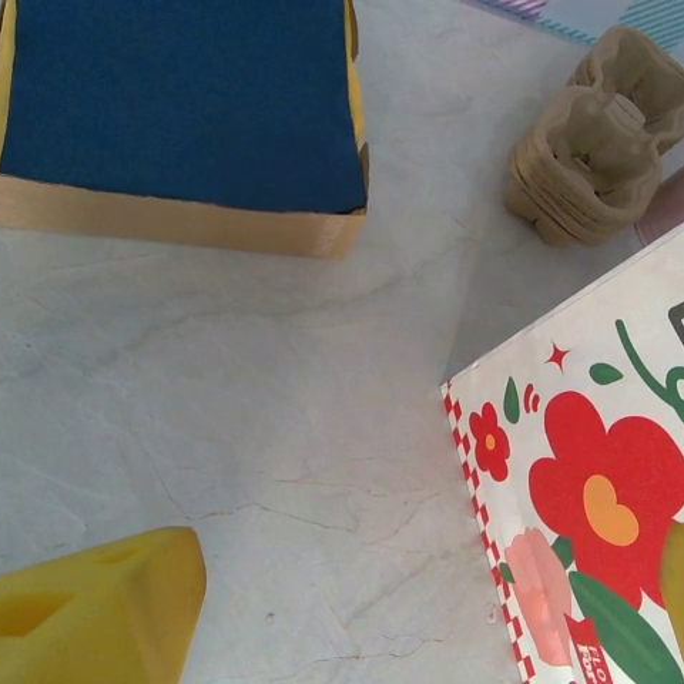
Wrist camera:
Along the gripper's own axes, the brown cup carrier located at x=603, y=120 is offset from the fingertips by 140 millimetres to the right, 38 millimetres up and 404 millimetres forward.
Relative to where the jaws point in the wrist view, the kraft cardboard tray located at x=14, y=203 is 11 millimetres up.
The kraft cardboard tray located at x=14, y=203 lies to the gripper's left.
The approach depth from the fingertips to the kraft cardboard tray located at x=14, y=203 is about 228 millimetres.
